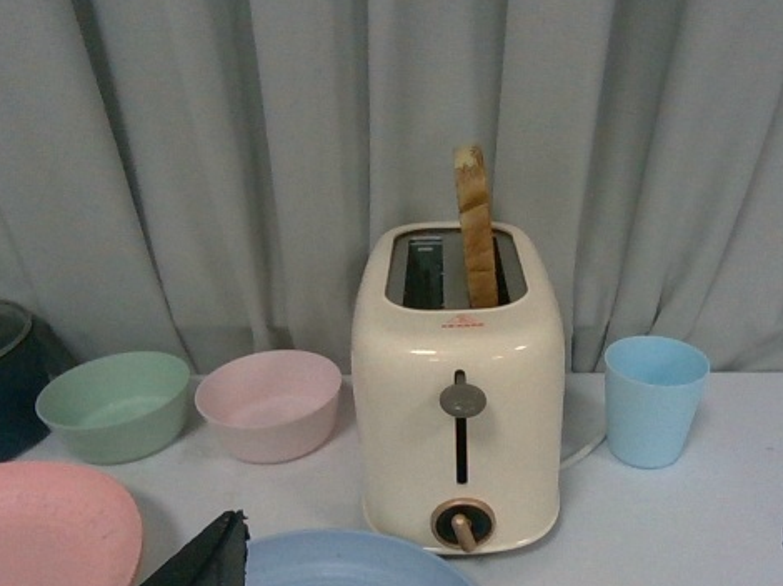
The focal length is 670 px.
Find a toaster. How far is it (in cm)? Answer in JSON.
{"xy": [457, 383], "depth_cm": 34.7}
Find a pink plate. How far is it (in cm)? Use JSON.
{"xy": [20, 550], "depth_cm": 43.3}
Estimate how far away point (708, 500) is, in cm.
47.7
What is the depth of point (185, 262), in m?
0.552
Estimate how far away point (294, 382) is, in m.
0.582
